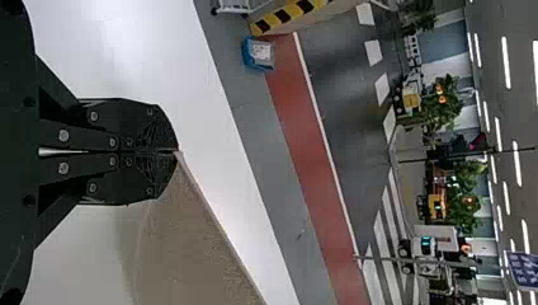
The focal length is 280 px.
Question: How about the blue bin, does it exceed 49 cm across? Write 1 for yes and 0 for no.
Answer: 0

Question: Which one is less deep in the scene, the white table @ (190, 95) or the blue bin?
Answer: The white table.

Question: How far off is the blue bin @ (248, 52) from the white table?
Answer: 164 cm.

